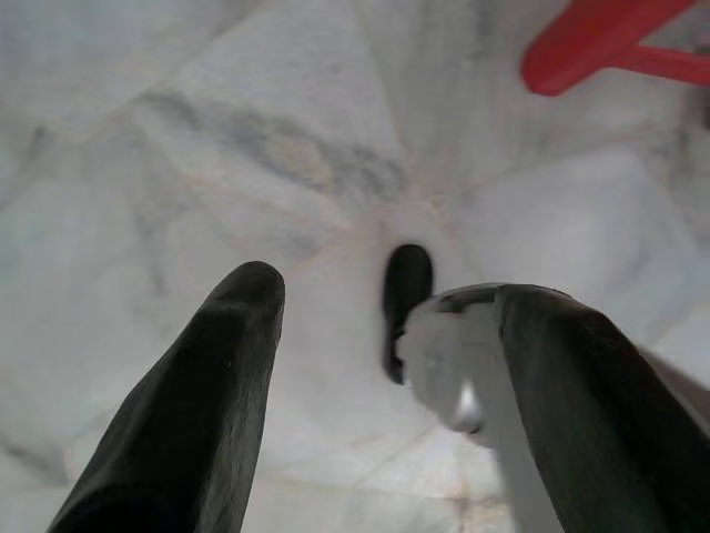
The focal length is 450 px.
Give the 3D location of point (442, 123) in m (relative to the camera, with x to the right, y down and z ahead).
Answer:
(0.117, -0.200, 0.630)

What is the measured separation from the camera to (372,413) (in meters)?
0.650

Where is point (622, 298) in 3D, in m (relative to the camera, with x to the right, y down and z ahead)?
(0.389, 0.048, 0.657)

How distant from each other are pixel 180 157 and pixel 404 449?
52.7 centimetres

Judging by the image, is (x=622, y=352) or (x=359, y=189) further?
(x=359, y=189)

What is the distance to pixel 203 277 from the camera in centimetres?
63.7

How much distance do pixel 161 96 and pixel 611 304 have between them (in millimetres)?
712

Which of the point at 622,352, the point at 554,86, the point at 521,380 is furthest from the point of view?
the point at 554,86

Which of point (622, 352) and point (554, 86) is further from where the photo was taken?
point (554, 86)

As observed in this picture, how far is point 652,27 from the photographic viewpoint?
0.454 m

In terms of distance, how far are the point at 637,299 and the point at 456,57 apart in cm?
44.0

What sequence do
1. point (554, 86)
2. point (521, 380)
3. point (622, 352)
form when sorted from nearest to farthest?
point (622, 352) → point (521, 380) → point (554, 86)

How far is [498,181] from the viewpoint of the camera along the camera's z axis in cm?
63.8

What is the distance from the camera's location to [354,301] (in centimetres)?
64.2

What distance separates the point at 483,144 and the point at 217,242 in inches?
15.76

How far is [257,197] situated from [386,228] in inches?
7.35

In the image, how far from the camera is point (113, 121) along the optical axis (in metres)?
0.622

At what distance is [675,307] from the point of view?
26.02 inches

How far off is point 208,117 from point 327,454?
1.678 ft

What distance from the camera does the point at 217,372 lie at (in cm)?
6.3

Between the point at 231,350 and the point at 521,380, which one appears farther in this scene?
the point at 521,380

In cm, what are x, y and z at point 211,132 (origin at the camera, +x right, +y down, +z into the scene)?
(-20.7, -18.6, 62.4)

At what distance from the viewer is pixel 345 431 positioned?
25.62 inches
